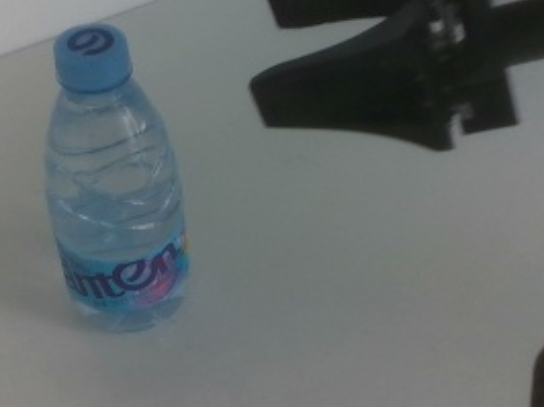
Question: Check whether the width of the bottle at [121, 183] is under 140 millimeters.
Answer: Yes.

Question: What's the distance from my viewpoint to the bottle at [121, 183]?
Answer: Approx. 41.3 centimeters.

